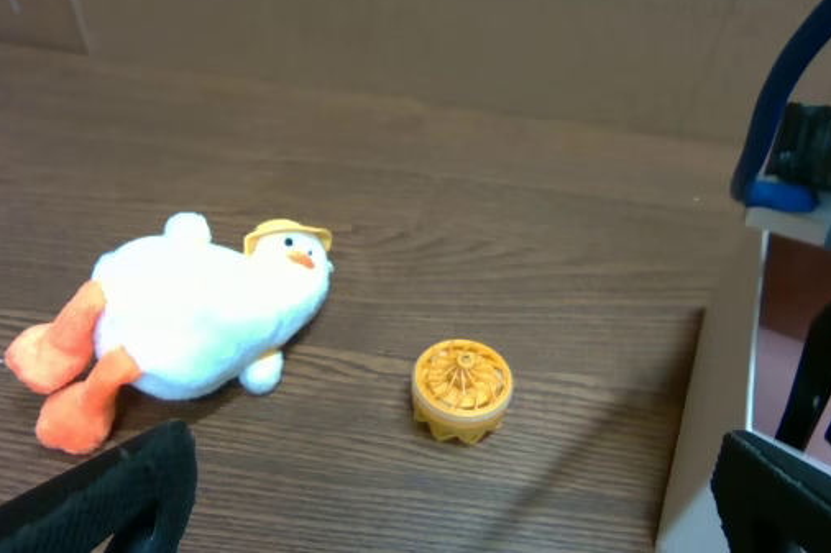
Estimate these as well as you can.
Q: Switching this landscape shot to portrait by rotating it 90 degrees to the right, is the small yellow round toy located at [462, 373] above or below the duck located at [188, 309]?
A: below
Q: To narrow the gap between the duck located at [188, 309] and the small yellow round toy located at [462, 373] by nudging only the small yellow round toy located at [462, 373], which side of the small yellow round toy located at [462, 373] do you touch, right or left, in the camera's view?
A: right
